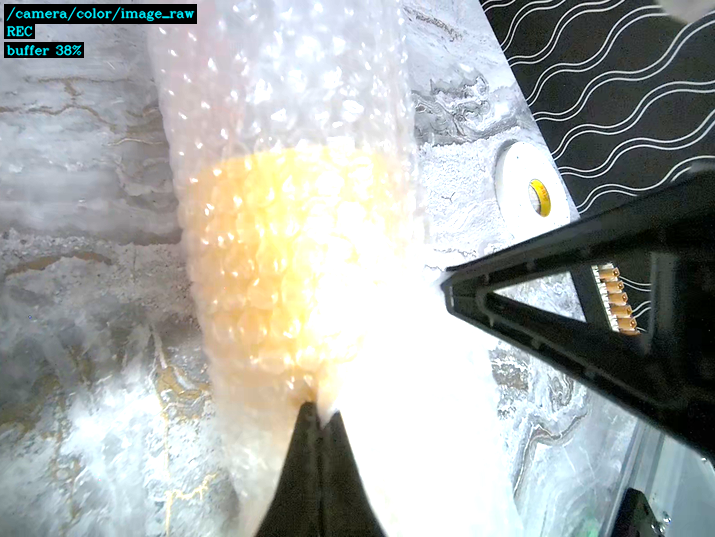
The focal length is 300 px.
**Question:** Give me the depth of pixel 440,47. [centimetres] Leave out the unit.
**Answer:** 31.8

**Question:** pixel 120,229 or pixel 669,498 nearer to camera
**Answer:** pixel 120,229

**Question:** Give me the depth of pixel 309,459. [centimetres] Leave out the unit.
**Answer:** 7.1

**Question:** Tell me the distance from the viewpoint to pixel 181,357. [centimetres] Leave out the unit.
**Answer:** 14.9

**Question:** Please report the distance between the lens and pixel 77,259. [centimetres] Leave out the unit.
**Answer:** 13.0

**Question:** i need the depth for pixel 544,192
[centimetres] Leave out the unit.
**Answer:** 37.3

